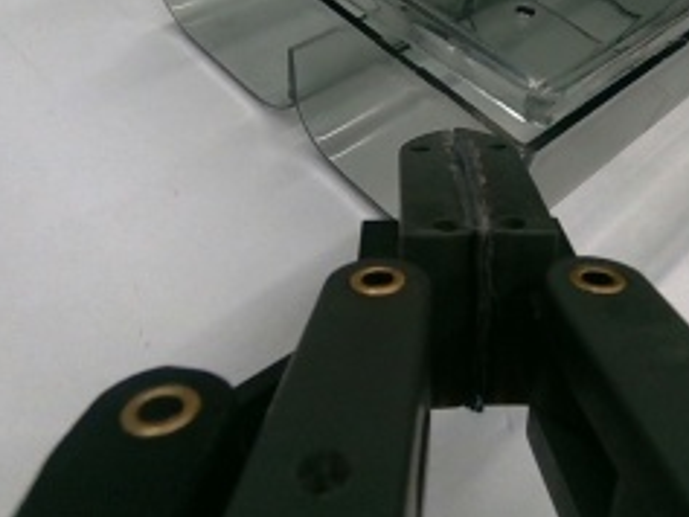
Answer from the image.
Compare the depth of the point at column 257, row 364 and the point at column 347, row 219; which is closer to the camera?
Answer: The closer one is the point at column 257, row 364.
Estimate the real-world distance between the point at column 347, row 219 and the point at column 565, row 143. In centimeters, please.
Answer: Roughly 5.6 centimeters in a straight line.
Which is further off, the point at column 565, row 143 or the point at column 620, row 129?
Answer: That's the point at column 620, row 129.
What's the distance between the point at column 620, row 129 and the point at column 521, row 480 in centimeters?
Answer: I get 7.7 centimeters.
